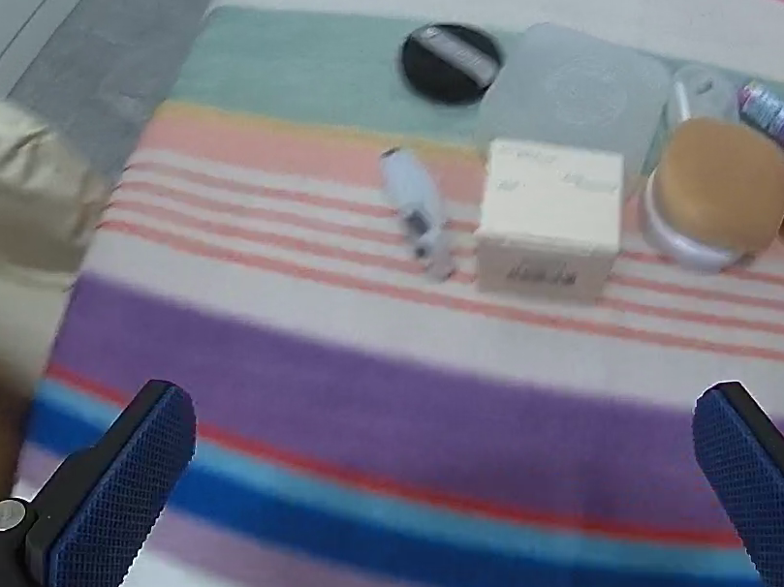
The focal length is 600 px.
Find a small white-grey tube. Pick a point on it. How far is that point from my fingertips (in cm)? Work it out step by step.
Where the fingertips would meet: pixel (441, 370), depth ≈ 13.1 cm
Small white-grey tube: pixel (416, 214), depth ≈ 23.6 cm
Ahead = object depth - fingertip depth = 23.6 - 13.1 = 10.5 cm
Right of the fingertips ≈ -1.0 cm
Down from the fingertips ≈ -3.5 cm
Distance = √(ahead² + right² + down²) = √(10.5² + (-1.0)² + (-3.5)²) = 11.1 cm
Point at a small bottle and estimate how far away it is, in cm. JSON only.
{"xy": [768, 112], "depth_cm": 27.4}
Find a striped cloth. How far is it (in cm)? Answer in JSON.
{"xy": [545, 396], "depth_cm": 22.7}
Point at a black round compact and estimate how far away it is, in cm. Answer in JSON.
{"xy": [450, 59], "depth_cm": 29.9}
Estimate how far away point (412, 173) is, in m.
0.24
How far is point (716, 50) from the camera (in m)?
0.32
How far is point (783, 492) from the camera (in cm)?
7.0
